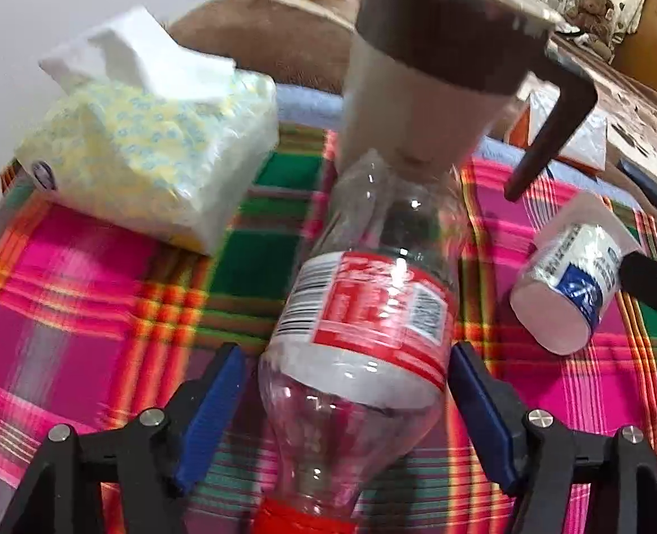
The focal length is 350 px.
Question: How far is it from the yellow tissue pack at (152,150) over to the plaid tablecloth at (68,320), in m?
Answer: About 0.088 m apart.

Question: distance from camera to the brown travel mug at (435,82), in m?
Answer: Depth: 0.115 m.

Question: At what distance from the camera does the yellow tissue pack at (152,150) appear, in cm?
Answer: Somewhere near 12.5 cm.

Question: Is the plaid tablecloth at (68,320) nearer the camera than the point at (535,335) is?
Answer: Yes

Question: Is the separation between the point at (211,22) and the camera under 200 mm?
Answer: No

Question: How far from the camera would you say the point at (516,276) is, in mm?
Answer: About 177 mm.

